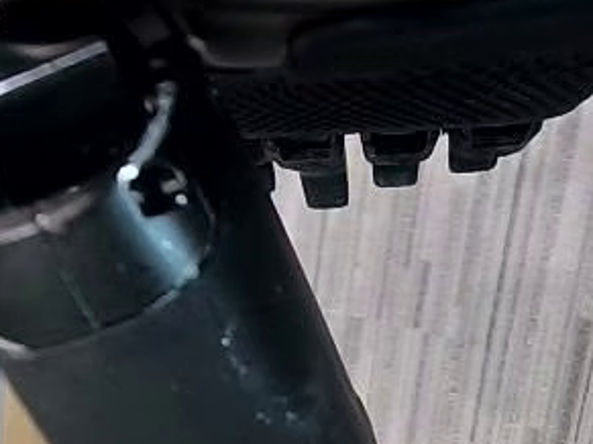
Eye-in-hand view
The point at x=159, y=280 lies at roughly 2.4 in from the camera.
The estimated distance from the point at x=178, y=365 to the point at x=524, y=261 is 27.6 in.
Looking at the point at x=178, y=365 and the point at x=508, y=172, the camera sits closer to the point at x=178, y=365.
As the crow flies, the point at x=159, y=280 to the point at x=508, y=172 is 29.0 in.
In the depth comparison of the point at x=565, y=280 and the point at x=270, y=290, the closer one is the point at x=270, y=290.
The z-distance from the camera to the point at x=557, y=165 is 27.5 in.
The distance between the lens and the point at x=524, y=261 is 27.8 in.
